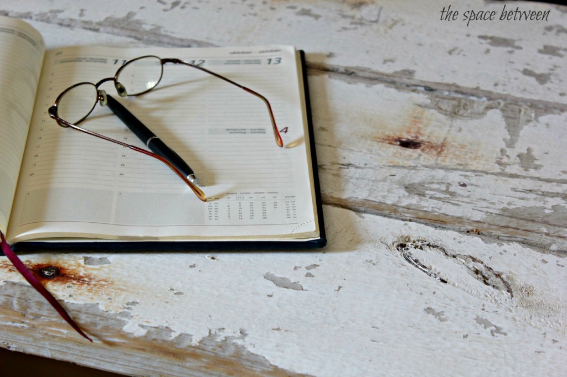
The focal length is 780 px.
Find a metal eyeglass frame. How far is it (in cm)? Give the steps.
Position in the image: (124, 94)
Edges: (53, 104), (274, 121)
Apparent size = sqrt((274 - 53)^2 + (121 - 104)^2) = 222 px
Physical size: about 12.1 cm
Depth = focal length * physical size / apparent size = 780 * 12.1 / 222 = 42.5 cm
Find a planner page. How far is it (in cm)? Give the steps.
Position in the image: (192, 132)
Edges: (22, 168), (306, 136)
Apparent size = sqrt((306 - 22)^2 + (168 - 136)^2) = 286 px
Physical size: about 15.2 cm
Depth = focal length * physical size / apparent size = 780 * 15.2 / 286 = 41.5 cm
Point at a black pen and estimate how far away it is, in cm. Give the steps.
Position in the image: (149, 139)
Edges: (107, 98), (196, 181)
Apparent size = sqrt((196 - 107)^2 + (181 - 98)^2) = 122 px
Physical size: about 6.5 cm
Depth = focal length * physical size / apparent size = 780 * 6.5 / 122 = 41.6 cm
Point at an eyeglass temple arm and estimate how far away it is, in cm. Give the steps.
Position in the image: (140, 150)
Edges: (49, 110), (206, 195)
Apparent size = sqrt((206 - 49)^2 + (195 - 110)^2) = 179 px
Physical size: about 9.2 cm
Depth = focal length * physical size / apparent size = 780 * 9.2 / 179 = 40.1 cm
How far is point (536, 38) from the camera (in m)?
0.51
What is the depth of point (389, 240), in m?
0.40
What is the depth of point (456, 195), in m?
0.42
